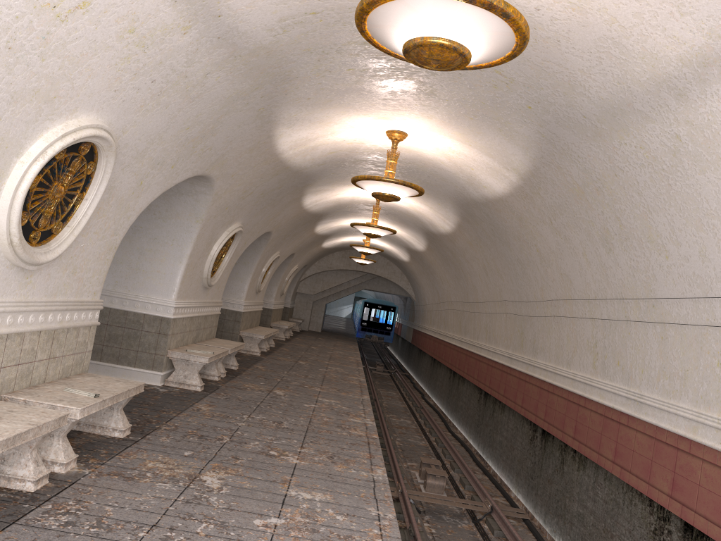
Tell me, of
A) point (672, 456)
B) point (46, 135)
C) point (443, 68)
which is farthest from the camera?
point (672, 456)

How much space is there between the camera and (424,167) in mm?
9984

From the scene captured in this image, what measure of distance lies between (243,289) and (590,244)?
375 inches

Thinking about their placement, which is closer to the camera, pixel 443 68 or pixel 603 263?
pixel 443 68

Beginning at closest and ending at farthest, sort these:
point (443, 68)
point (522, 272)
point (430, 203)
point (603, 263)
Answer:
point (443, 68)
point (603, 263)
point (522, 272)
point (430, 203)

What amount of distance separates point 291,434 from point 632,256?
423 cm

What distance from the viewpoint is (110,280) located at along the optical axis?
898 centimetres

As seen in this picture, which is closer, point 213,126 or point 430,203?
point 213,126

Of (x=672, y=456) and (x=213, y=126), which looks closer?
(x=672, y=456)

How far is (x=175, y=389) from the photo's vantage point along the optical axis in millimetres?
8866

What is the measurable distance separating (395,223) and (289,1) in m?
12.4

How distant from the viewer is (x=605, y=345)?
7.38 meters

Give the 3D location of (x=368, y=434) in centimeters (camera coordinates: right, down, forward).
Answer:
(10, 211, 802)

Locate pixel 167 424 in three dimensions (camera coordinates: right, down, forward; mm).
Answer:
(-2082, 1663, 6751)

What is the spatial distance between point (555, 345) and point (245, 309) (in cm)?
836

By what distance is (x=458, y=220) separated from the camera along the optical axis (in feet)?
40.1

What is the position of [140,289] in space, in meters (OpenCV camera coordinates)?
(-3.17, 0.28, 8.99)

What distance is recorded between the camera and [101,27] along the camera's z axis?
384cm

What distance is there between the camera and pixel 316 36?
537 cm

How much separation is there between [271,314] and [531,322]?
1213 cm

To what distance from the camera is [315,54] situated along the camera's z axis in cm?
574

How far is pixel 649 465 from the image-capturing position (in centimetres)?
602

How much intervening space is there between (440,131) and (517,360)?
4.87m
